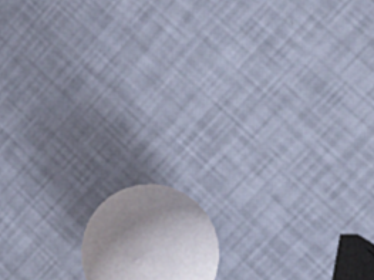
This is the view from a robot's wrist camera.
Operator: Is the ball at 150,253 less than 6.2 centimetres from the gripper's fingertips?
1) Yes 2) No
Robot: 1
